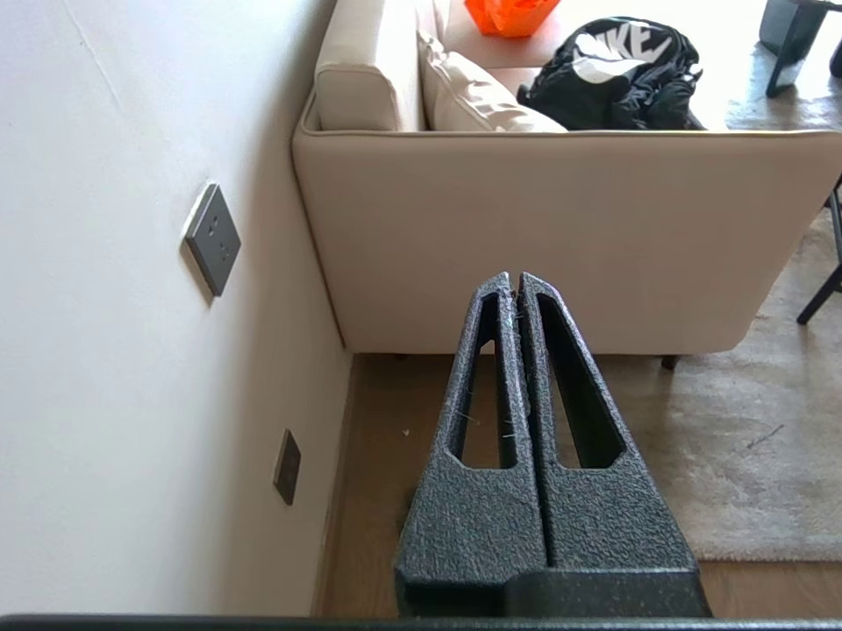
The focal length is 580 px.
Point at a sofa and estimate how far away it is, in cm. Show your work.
Pixel: (560, 229)
Edges: (298, 176), (836, 178)
Span in pixels = sqrt((836 - 298)**2 + (178 - 176)**2) = 538 px
Physical span ~ 82.7 cm
Depth = focal length * physical span / span in pixels = 580 * 82.7 / 538 = 89.2 cm
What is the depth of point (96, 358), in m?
0.41
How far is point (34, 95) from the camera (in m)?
0.35
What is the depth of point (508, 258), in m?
1.00
